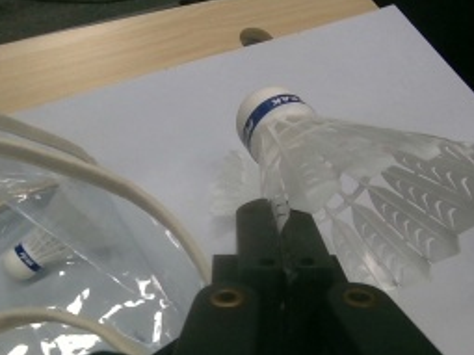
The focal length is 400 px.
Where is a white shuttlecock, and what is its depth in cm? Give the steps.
Location: (39, 249)
Opposite edges: (22, 242), (44, 267)
Apparent span = √((44 − 22)² + (267 − 242)²) = 33 px
Physical span ≈ 2.5 cm
Depth = focal length × physical span / apparent span = 400 × 2.5 / 33 = 30.3 cm
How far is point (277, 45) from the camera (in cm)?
50.4
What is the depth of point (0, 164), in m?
0.344
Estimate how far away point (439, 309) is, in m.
0.406
